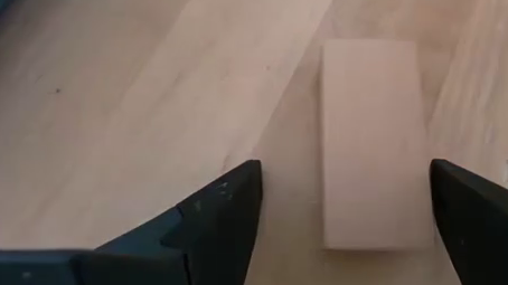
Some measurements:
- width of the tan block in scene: 29 millimeters.
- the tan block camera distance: 99 millimeters.
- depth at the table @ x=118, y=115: 112 millimeters.
